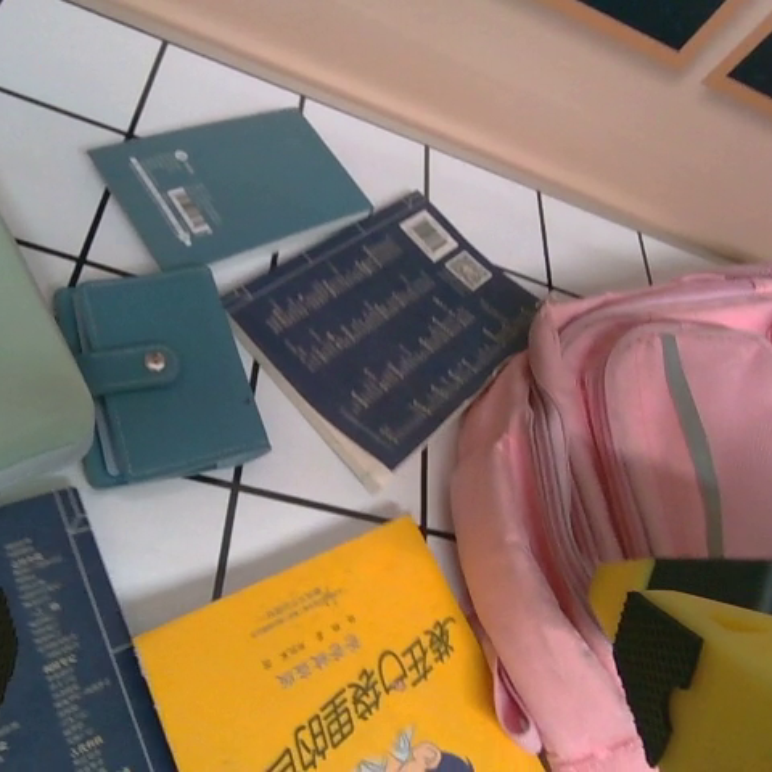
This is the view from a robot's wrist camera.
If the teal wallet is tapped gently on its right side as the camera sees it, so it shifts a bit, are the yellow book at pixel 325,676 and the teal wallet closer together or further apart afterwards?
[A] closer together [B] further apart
[B]

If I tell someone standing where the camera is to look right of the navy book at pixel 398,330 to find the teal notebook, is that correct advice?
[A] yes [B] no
[B]

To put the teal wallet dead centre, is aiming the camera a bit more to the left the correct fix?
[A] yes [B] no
[A]

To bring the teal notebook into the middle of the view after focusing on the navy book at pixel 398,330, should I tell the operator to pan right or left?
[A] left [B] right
[A]

